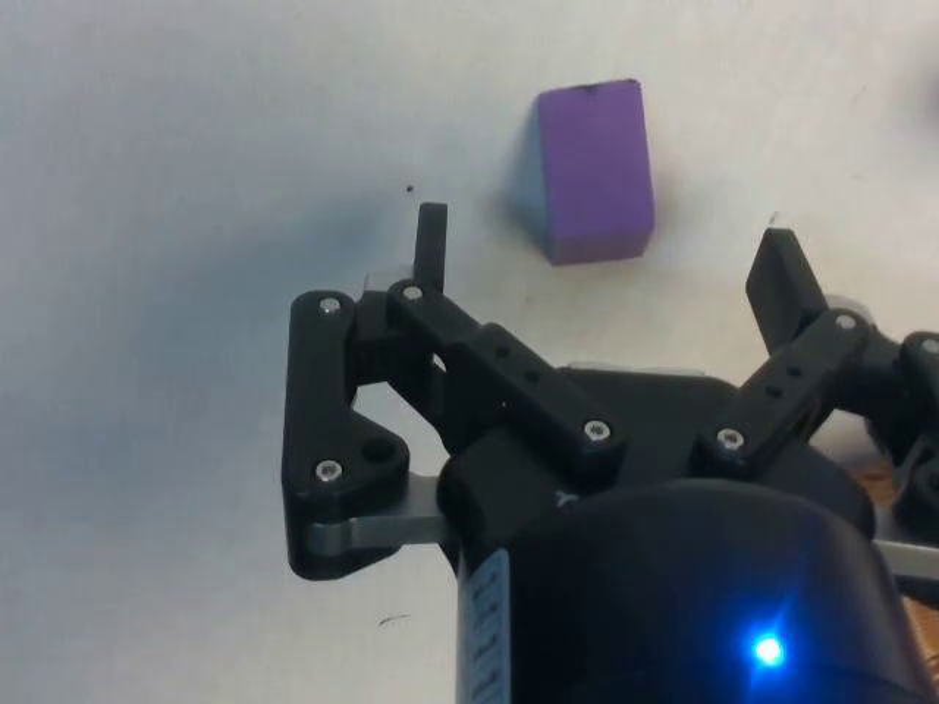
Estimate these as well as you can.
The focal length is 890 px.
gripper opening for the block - 3 centimeters.
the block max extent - 5 centimeters.
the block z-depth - 25 centimeters.
